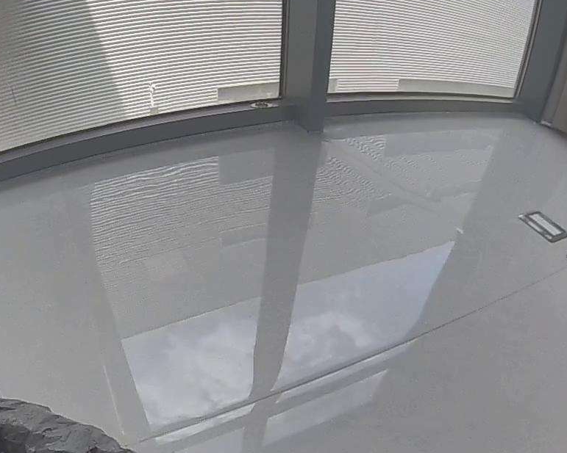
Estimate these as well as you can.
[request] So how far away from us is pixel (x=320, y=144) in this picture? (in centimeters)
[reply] Around 119.5 cm.
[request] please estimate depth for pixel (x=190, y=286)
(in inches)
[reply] Around 24.5 in.
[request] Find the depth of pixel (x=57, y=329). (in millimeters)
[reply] Around 510 mm.
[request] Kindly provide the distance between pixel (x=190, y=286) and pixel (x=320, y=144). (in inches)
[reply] Close to 28.4 in.
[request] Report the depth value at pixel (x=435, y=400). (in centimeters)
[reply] Its depth is about 49.2 cm.
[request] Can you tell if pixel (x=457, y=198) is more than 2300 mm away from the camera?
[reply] No
